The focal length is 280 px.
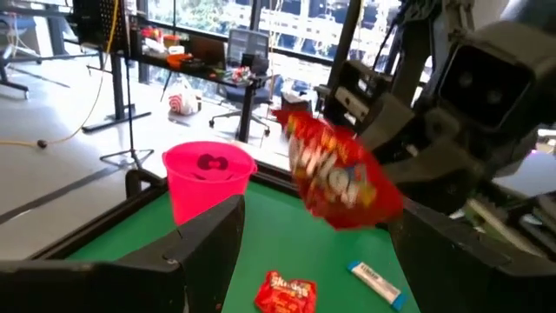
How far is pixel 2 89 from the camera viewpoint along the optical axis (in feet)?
9.587

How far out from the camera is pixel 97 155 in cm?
218.8

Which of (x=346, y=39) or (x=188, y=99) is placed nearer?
(x=346, y=39)

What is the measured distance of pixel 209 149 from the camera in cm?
52.9

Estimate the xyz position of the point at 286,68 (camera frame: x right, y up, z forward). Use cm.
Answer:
(6.7, 108.3, 334.2)

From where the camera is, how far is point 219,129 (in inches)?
119.62

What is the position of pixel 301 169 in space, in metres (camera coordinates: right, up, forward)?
(0.010, -0.005, 0.128)

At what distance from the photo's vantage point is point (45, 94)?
118.45 inches

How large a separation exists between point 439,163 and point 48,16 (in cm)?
457.4

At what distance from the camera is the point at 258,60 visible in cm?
218.8

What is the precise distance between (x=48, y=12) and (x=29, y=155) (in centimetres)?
225.4

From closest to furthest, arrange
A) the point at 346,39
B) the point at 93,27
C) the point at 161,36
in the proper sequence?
1. the point at 346,39
2. the point at 93,27
3. the point at 161,36

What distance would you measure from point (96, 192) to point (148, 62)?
96.4cm

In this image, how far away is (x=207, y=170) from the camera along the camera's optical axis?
53.5cm

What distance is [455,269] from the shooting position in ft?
0.215

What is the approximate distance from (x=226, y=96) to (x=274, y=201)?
2.416m

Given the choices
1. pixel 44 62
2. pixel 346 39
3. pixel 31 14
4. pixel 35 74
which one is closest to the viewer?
pixel 346 39

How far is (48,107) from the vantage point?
2.750 m

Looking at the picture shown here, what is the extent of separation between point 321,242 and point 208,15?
3445 mm

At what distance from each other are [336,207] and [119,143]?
2699 millimetres

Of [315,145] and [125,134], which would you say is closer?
[315,145]

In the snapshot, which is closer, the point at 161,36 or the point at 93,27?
the point at 93,27

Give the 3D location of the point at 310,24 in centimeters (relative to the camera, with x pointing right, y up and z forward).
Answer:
(33.0, 148.1, 308.3)
